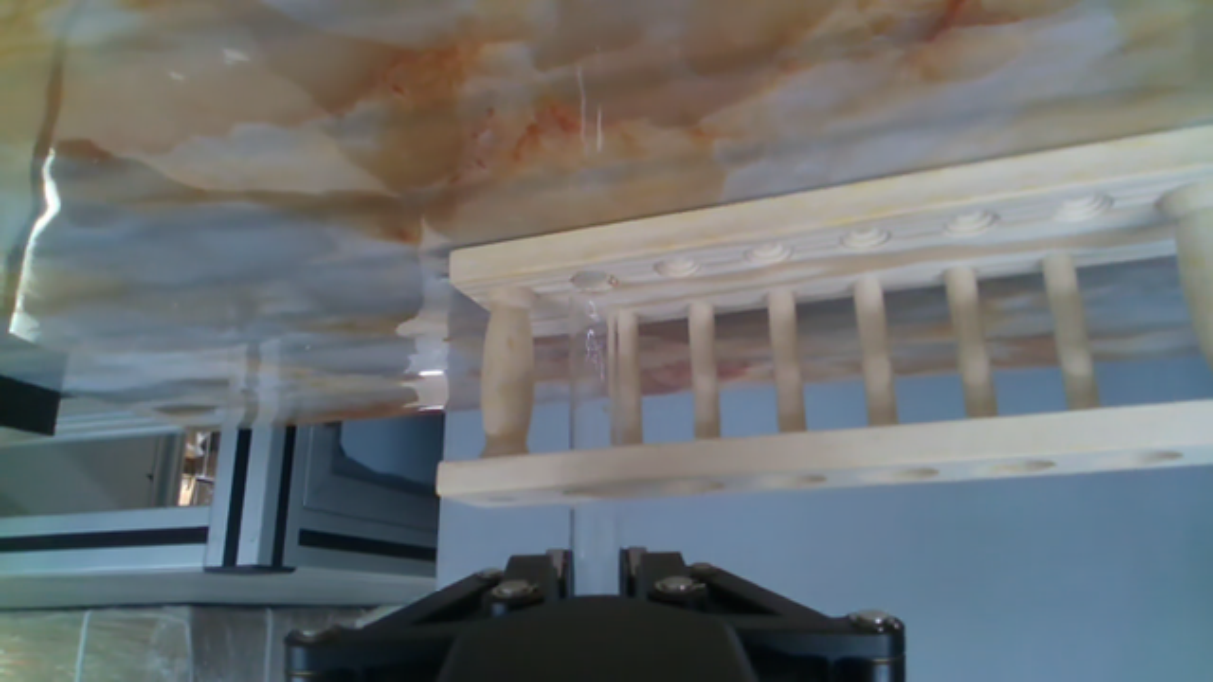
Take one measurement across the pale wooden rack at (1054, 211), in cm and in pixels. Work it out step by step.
Physical size ≈ 8.8 cm
Edge pixels: (816, 191), (838, 486)
Apparent size = √((838 − 816)² + (486 − 191)²) = 296 px
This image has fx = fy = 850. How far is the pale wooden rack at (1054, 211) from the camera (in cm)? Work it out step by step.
Depth = focal length × physical size / apparent size = 850 × 8.8 / 296 = 25.3 cm
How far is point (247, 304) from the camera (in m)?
0.344
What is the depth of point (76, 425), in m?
0.548
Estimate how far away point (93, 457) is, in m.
0.649
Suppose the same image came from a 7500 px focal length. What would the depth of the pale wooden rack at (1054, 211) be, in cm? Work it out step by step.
Depth = focal length × physical size / apparent size = 7500 × 8.8 / 296 = 223.0 cm
